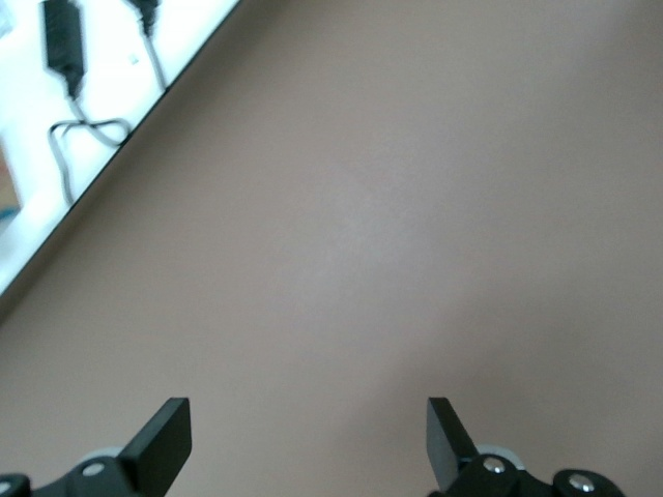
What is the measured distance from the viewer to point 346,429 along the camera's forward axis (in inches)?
17.76

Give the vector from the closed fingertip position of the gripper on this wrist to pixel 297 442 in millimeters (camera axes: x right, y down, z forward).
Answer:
(-32, 157, 297)

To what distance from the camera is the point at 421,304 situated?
1.446 feet

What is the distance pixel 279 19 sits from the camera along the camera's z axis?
1.599ft

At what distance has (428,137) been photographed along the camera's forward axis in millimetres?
450

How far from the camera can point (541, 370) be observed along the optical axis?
0.413 metres

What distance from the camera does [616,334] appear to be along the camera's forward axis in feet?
1.315

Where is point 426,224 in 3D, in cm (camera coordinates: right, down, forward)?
(10.1, -3.2, 44.5)

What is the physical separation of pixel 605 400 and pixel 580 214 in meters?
0.189

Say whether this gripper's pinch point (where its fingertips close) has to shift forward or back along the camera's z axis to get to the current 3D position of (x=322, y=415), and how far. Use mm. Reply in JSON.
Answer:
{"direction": "forward", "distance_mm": 293}

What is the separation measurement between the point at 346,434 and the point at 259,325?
0.159m

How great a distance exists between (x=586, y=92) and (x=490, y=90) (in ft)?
0.316

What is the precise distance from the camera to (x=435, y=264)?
17.34 inches

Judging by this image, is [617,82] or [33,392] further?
[33,392]

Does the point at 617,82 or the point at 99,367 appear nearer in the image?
the point at 617,82

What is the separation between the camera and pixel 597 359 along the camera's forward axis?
40.3cm

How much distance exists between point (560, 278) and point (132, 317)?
50.6cm

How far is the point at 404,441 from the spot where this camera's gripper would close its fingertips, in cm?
32.1

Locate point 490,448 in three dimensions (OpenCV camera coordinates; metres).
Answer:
(0.159, 0.200, 0.407)

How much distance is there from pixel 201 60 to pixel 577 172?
45.7cm

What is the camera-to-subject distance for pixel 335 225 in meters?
0.467

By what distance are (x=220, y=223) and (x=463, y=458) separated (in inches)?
16.91

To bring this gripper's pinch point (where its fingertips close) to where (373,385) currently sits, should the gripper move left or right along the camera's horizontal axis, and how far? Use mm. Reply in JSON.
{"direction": "right", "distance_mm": 53}

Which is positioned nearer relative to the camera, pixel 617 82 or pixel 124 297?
pixel 617 82

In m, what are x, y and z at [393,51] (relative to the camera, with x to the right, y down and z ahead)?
(0.067, -0.233, 0.461)
